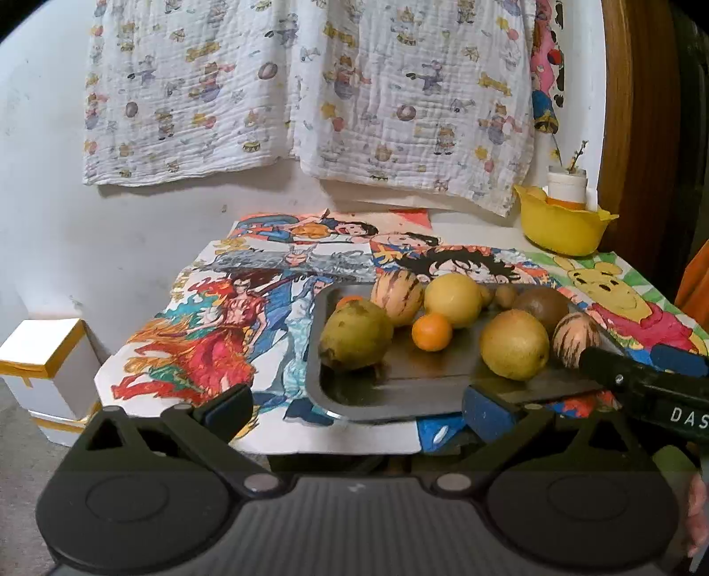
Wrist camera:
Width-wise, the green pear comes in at 2.0 in.
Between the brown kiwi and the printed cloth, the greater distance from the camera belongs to the printed cloth.
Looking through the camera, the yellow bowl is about 18.9 in away.
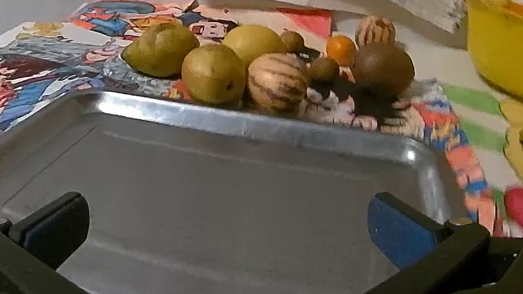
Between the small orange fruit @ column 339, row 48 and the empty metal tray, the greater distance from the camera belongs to the small orange fruit.
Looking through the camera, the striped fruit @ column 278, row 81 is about 13.2 in away.
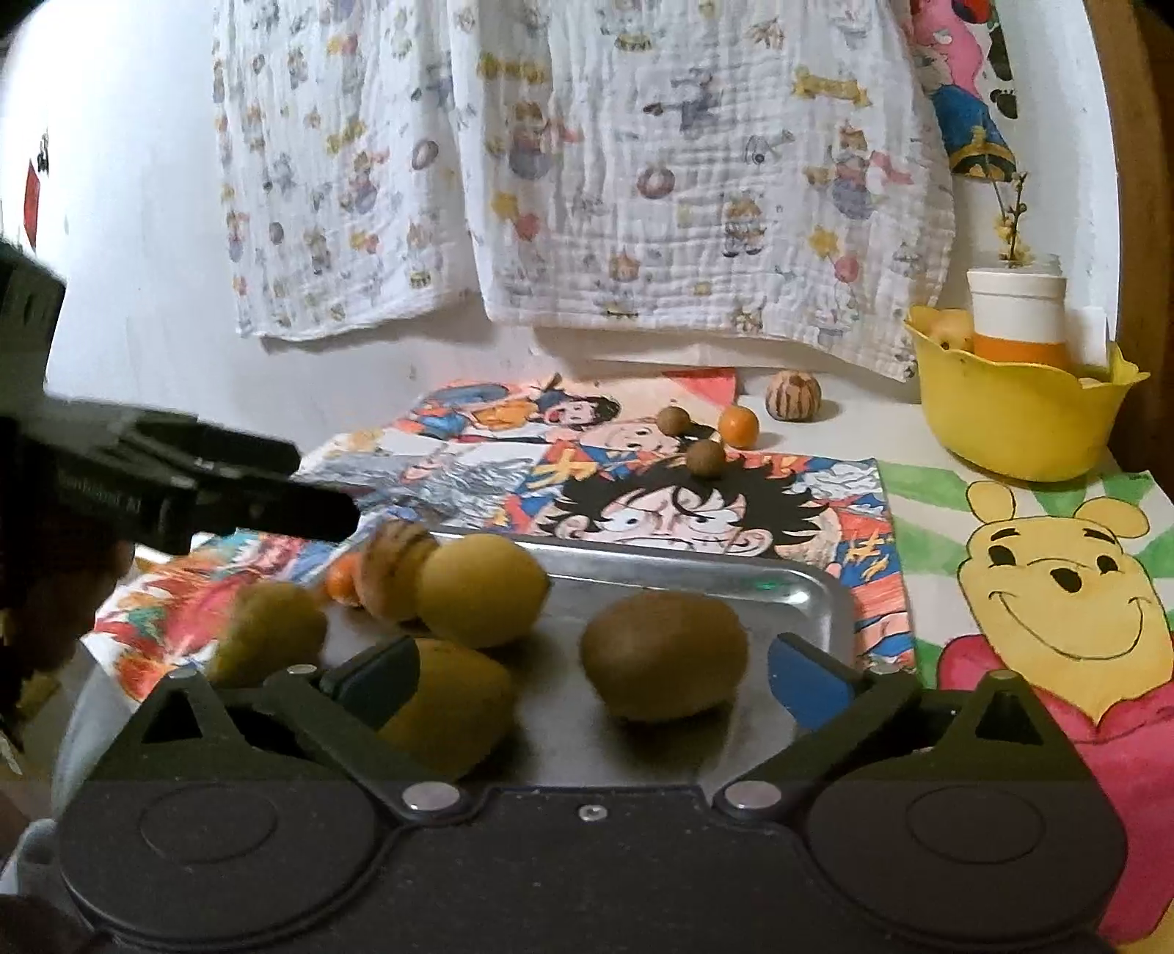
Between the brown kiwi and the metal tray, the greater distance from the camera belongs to the metal tray.
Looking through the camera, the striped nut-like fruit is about 10.3 in away.
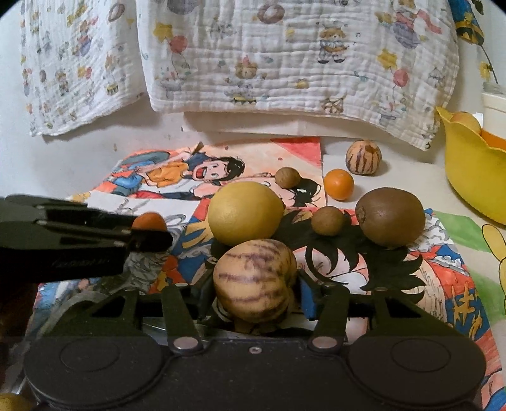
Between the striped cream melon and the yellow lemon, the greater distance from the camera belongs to the yellow lemon.
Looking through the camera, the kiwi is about 6.5 in away.
